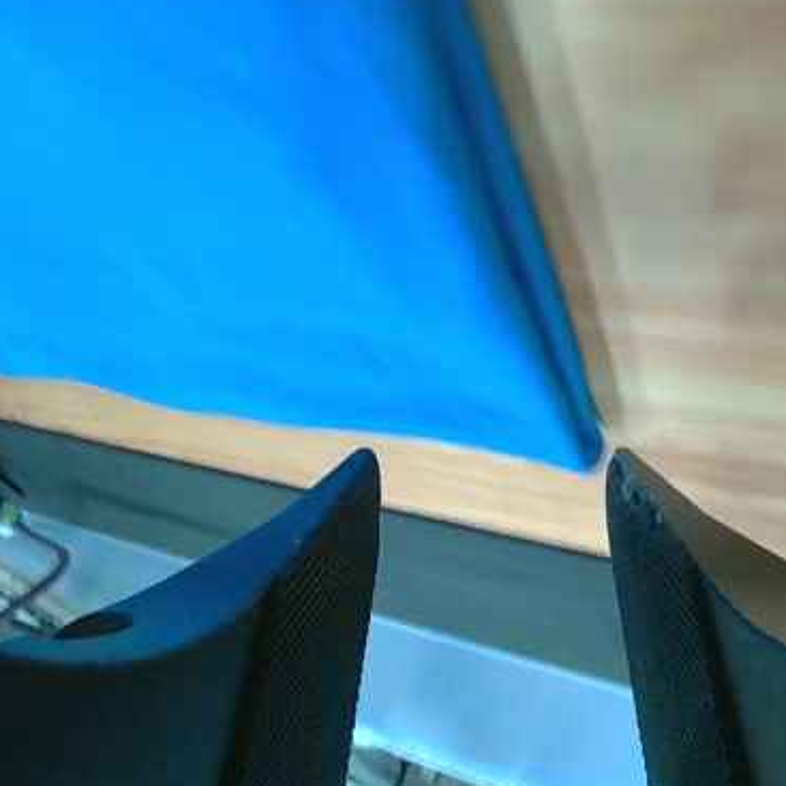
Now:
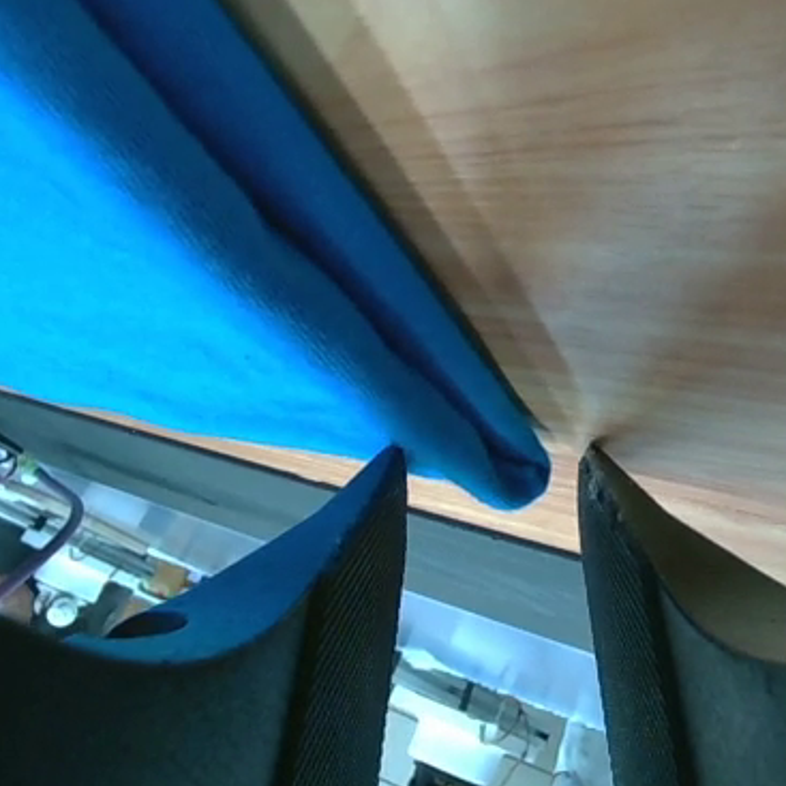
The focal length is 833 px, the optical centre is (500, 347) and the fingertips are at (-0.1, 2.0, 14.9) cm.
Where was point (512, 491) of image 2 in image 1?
[575, 461]
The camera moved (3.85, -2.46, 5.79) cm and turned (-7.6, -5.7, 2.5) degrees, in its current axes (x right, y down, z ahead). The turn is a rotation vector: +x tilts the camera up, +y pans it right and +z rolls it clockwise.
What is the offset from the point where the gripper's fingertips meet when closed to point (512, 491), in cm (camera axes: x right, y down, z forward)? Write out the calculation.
In image 1: (575, 461)
Lens distortion: small
Corrected for the turn = (575, 461) rotated by (7.6, 5.7, -2.5) degrees = (661, 345)
Parallax in x = 661 − 512 = 149 px
Pixels from centre = 661 − 500 = 161 px
Depth = (focal length × move right − pixels from centre × move ahead) ÷ parallax = (833 × 3.85 − 161 × 5.79) ÷ 149 = (3207.05 − 932.19) ÷ 149 = 2274.86 ÷ 149 = 15.3 cm
Right of the camera = (x − centre x) × depth ÷ focal length = (512 − 500) × 15.3 ÷ 833 = 0.2 cm
Down from the camera = (y − centre y) × depth ÷ focal length = (491 − 347) × 15.3 ÷ 833 = 2.6 cm
Offset = (right, down, depth) − fingertips = (0.2, 2.6, 15.3) − (-0.1, 2.0, 14.9) = (0.3, 0.6, 0.4) cm
Between the fingers? yes
